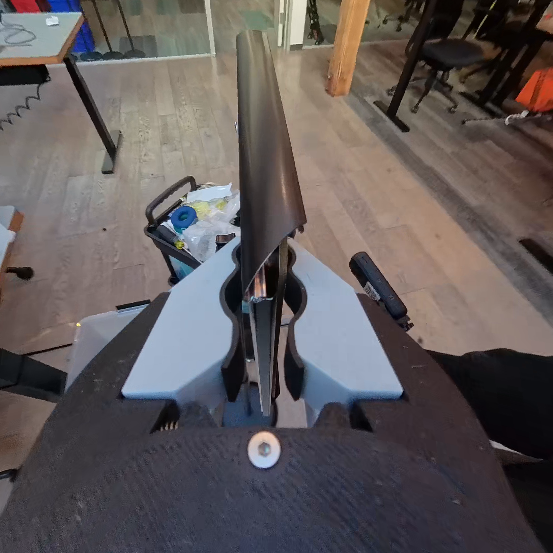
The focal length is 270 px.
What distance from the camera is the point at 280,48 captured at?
3.46 metres

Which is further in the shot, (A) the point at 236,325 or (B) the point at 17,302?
(B) the point at 17,302

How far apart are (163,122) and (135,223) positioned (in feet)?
4.10

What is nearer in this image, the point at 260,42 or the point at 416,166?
the point at 260,42

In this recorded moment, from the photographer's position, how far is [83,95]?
1694 mm

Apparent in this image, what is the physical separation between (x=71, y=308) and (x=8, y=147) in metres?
1.75

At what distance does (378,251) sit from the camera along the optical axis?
5.460 ft

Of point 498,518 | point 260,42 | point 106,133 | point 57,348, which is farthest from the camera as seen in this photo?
point 106,133

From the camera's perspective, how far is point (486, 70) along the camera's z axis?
322.4cm

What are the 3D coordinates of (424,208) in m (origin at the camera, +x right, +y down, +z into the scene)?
(1.024, -0.473, 1.894)

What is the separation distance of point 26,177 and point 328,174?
221.3 cm

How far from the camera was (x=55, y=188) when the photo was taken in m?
1.84

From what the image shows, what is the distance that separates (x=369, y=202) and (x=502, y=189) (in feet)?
3.51

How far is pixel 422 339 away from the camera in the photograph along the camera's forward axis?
1.38m

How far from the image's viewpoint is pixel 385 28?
13.474 ft

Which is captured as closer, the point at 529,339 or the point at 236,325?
the point at 236,325

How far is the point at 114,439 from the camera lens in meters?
0.06

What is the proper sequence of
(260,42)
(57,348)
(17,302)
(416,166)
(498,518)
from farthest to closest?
(416,166) → (17,302) → (57,348) → (260,42) → (498,518)

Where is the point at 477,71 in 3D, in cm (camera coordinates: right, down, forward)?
(228.4, -233.1, 304.6)

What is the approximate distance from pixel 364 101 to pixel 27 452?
3.54 m

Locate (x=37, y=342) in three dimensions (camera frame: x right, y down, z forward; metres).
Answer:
(-1.134, 0.312, 1.272)

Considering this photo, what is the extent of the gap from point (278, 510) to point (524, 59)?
154.59 inches

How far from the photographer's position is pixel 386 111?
101.03 inches
